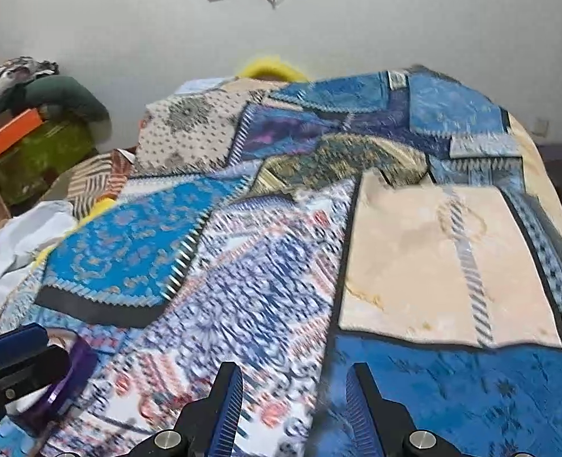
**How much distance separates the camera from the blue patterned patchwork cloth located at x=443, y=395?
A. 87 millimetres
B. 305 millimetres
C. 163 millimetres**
C

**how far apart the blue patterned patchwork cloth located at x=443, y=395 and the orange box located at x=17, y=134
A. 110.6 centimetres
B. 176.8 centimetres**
B

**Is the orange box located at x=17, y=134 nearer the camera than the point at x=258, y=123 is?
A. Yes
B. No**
B

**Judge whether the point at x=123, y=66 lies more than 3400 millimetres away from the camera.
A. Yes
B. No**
B

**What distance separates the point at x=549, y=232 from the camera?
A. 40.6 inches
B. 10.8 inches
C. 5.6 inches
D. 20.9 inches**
B

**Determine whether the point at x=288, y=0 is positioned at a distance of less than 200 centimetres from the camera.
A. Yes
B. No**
A

